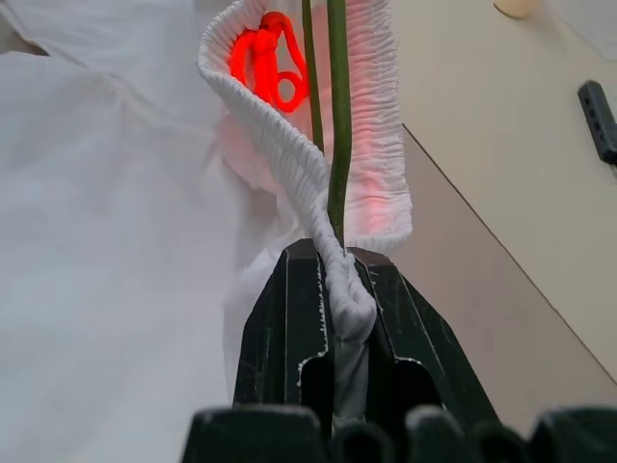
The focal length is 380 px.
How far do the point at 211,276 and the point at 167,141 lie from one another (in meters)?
0.10

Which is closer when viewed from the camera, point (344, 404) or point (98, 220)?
point (344, 404)

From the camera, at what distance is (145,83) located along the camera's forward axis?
278mm

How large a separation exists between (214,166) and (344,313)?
212 millimetres

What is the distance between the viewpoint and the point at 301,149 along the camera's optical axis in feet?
0.35

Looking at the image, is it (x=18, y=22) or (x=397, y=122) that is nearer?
(x=397, y=122)

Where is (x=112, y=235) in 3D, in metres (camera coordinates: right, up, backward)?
(-0.109, -0.004, -0.218)

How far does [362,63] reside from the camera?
0.12 metres

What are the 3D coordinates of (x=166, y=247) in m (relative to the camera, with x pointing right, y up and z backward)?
(-0.079, -0.011, -0.221)

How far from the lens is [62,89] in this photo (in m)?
0.25

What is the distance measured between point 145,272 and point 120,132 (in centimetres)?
10.1

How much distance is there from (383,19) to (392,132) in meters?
0.04

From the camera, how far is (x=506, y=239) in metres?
0.31

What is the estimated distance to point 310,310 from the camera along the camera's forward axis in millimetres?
62

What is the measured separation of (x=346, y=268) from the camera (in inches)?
2.86

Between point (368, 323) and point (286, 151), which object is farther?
point (286, 151)

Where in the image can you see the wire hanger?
(336, 116)

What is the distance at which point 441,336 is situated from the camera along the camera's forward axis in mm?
62
